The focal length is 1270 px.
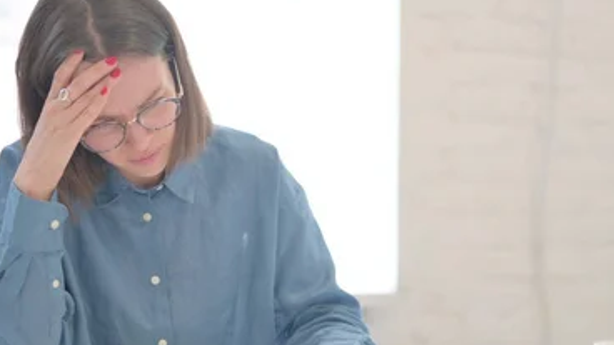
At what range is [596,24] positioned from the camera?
3.11 m

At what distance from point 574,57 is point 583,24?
9 centimetres

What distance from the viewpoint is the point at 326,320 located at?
6.20ft

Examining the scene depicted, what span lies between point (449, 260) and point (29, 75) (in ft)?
4.62

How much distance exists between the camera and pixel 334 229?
9.96ft

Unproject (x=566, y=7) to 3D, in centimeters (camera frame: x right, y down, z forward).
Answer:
(62, -40, 307)

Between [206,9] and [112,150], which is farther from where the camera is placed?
[206,9]

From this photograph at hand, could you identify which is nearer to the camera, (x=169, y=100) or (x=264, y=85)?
(x=169, y=100)

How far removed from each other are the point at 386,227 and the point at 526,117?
43 cm

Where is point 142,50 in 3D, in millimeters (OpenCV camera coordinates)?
(-223, -166, 1729)

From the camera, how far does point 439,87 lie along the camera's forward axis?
292 centimetres

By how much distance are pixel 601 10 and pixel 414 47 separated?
54 cm

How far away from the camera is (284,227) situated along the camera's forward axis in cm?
194

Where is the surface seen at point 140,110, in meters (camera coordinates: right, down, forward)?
(-0.22, -0.08, 1.71)

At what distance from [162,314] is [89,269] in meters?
0.12

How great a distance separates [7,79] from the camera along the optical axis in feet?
9.24

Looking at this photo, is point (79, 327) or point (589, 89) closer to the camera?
point (79, 327)

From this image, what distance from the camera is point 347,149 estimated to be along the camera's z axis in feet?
9.88

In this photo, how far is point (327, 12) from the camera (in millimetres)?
3039

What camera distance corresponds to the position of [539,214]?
3059 mm

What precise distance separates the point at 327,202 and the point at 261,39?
0.42 metres
